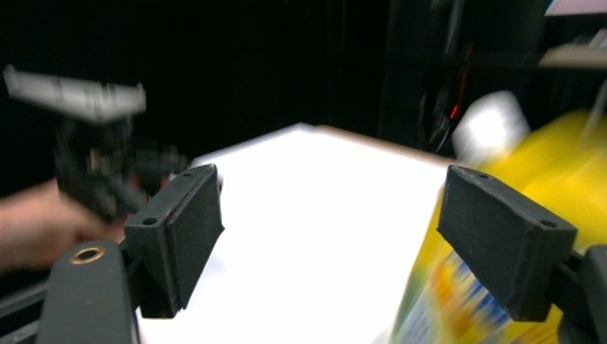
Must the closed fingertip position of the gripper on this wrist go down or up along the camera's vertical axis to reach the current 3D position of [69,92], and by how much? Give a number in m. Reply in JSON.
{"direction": "up", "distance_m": 0.073}

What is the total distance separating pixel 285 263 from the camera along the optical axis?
1.168 ft

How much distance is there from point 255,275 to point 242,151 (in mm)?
375

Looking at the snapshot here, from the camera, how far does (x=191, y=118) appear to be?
3.694 ft

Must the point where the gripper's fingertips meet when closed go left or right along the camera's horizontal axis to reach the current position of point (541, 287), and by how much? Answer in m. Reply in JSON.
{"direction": "right", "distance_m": 0.045}

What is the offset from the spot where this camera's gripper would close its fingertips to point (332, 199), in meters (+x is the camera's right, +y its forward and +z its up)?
(0.036, 0.359, -0.036)

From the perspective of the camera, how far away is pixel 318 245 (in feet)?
1.244

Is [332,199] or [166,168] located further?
[332,199]

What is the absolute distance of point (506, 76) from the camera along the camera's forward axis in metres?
1.530

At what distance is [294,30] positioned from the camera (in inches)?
50.17

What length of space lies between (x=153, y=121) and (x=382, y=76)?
95.9 cm

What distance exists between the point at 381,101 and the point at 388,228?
1.151m

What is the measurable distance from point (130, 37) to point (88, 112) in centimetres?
83.9

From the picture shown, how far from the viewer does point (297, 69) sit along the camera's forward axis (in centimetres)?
134.1

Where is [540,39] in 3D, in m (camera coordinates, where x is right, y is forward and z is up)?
(1.093, 1.421, 0.608)

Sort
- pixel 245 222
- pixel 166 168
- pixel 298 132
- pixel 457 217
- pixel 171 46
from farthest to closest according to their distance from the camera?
1. pixel 171 46
2. pixel 298 132
3. pixel 245 222
4. pixel 166 168
5. pixel 457 217

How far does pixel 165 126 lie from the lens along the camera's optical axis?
108.0 centimetres

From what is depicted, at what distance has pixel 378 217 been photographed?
1.386ft

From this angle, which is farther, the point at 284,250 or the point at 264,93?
the point at 264,93

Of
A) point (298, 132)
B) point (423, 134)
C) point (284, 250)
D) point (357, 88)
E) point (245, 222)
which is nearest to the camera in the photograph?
point (284, 250)

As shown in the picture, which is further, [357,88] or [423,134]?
[423,134]

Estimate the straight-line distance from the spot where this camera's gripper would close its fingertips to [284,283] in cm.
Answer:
24.4

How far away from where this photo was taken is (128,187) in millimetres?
259

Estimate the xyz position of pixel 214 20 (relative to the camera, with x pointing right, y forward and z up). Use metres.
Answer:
(-0.306, 1.065, 0.519)

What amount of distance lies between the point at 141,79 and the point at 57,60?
20.9cm

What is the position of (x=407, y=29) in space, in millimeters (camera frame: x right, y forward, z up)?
(510, 1516, 696)

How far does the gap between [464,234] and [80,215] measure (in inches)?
13.08
